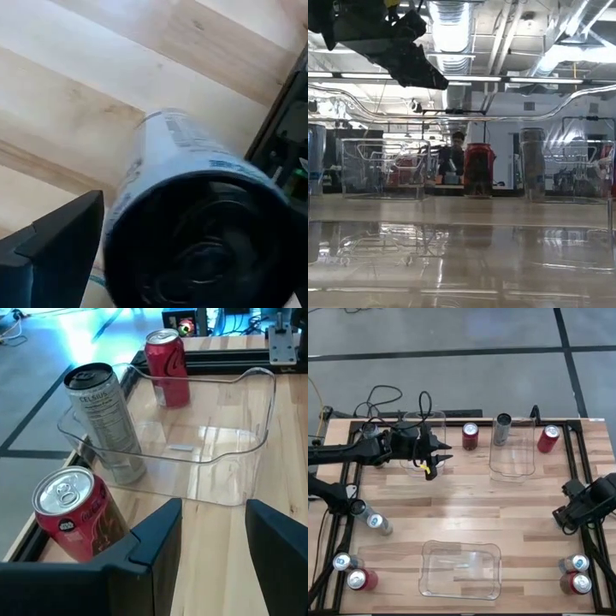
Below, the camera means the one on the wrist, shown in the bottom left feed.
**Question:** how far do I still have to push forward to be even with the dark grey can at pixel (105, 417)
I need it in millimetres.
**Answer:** 215 millimetres in the pointing direction.

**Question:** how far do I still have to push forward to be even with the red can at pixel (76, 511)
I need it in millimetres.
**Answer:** 105 millimetres in the pointing direction.

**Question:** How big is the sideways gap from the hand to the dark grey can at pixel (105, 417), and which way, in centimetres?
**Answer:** About 10.6 centimetres to the left.

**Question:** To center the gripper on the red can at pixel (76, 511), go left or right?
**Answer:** Going by the photo, left.

